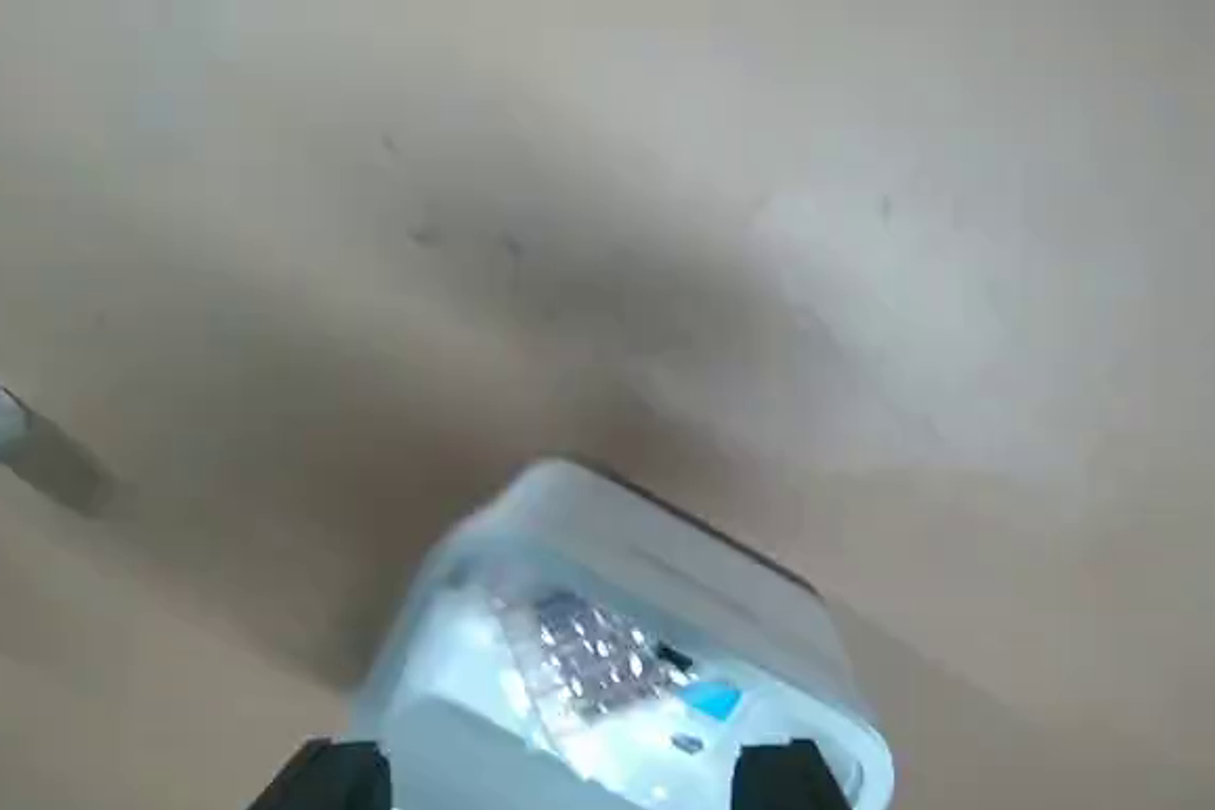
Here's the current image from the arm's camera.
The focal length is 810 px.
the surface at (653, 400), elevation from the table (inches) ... 0
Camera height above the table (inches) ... 12
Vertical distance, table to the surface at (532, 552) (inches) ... 5
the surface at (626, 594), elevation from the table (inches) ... 5
